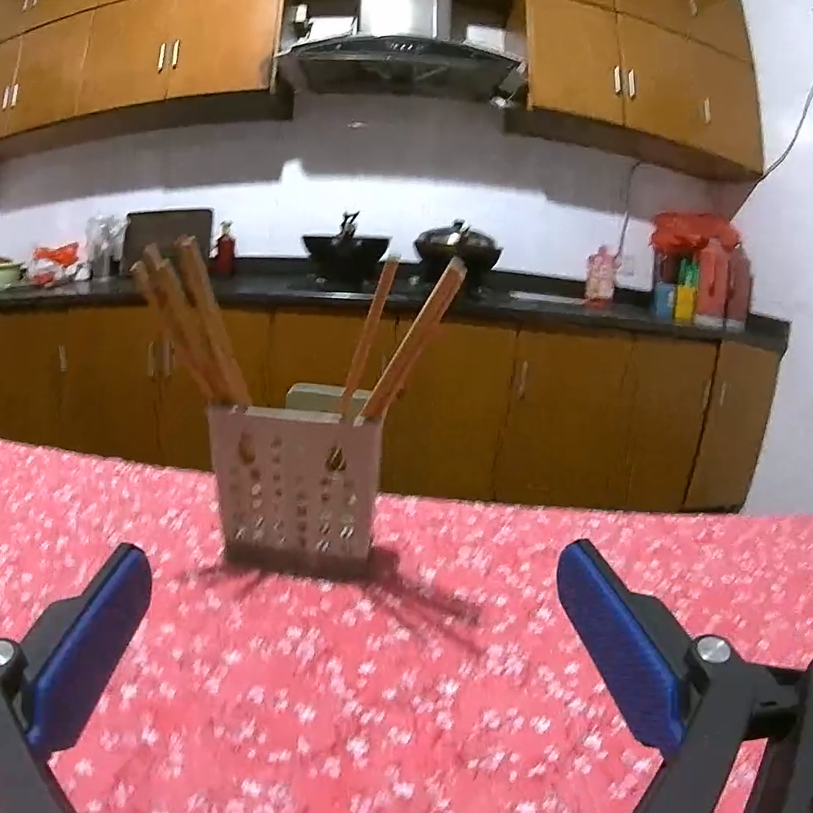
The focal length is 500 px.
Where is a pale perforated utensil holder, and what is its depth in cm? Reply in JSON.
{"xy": [297, 476], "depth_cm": 37.7}
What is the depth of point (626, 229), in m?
1.861
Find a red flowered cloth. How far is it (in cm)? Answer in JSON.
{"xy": [413, 749], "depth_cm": 23.8}
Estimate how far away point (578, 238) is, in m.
1.893
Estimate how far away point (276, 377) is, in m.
1.549
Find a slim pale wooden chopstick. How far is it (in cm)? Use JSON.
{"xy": [346, 407], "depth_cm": 36.5}
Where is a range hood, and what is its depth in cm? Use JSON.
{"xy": [404, 48], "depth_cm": 133.5}
